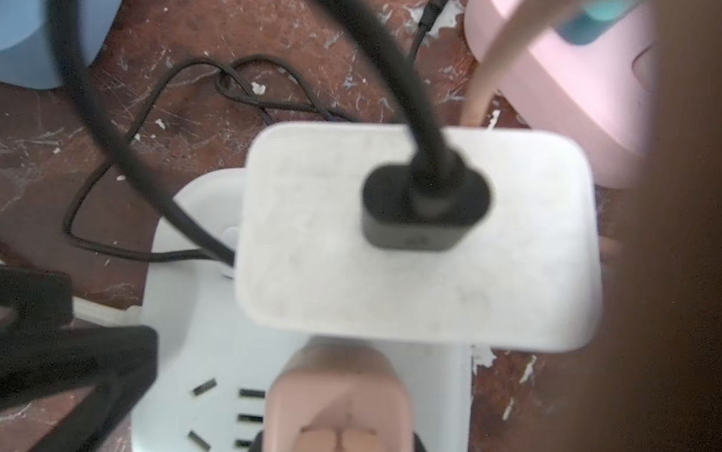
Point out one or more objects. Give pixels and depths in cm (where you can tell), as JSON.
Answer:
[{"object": "tan plug", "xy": [339, 416], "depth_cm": 6.6}, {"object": "white socket", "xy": [197, 391], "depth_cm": 11.0}, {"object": "black cable", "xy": [67, 24]}, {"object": "white adapter", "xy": [421, 259], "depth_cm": 5.9}]

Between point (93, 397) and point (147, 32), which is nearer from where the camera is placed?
point (93, 397)

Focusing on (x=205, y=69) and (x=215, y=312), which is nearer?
(x=215, y=312)

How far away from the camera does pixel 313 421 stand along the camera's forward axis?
2.60 inches

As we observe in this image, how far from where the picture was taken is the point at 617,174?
138 millimetres

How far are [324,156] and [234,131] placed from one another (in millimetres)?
105

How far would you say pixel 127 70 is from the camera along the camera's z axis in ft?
0.518

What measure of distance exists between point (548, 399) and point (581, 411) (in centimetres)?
1.1

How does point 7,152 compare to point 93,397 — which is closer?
point 93,397

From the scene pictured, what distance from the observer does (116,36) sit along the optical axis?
0.160m

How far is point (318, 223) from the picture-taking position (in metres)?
0.061

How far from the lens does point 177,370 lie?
0.111 m

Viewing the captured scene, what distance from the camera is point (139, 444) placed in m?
0.108

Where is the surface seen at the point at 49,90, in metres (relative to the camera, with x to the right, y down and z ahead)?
(-0.133, -0.054, 0.156)

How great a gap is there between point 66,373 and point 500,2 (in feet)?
0.499

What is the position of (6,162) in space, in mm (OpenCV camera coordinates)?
(-147, -25, 151)

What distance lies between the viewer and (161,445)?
0.108 m

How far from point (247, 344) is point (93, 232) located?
0.086 meters
